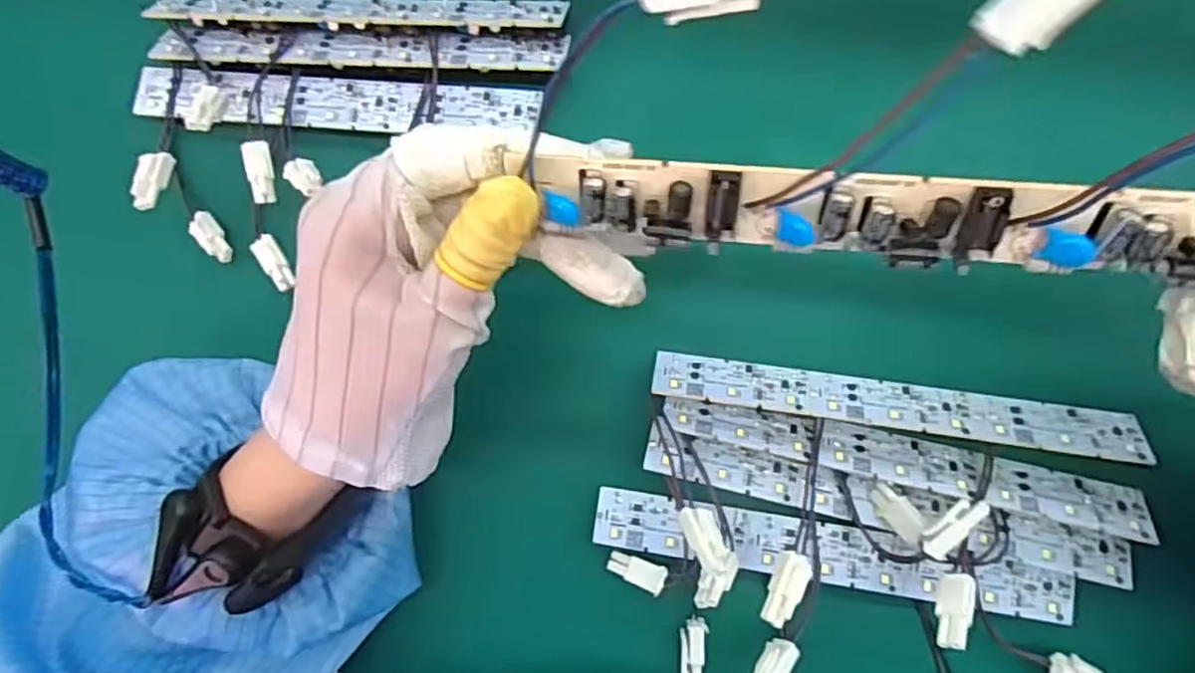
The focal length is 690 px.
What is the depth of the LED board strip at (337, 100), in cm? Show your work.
Opposite edges: (135, 92), (534, 115)
Actual size ≈ 18.0 cm
Size in the image = sqrt((534 - 135)^2 + (115 - 92)^2) = 400 px
Depth = focal length * actual size / size in the image = 690 * 18.0 / 400 = 31.1 cm
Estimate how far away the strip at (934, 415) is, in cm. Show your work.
Opposite edges: (652, 370), (1148, 440)
Actual size ≈ 20.2 cm
Size in the image = sqrt((1148 - 652)^2 + (440 - 370)^2) = 501 px
Depth = focal length * actual size / size in the image = 690 * 20.2 / 501 = 27.8 cm
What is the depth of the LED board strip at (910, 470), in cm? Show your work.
Opposite edges: (670, 405), (1152, 520)
Actual size ≈ 19.9 cm
Size in the image = sqrt((1152 - 670)^2 + (520 - 405)^2) = 496 px
Depth = focal length * actual size / size in the image = 690 * 19.9 / 496 = 27.7 cm
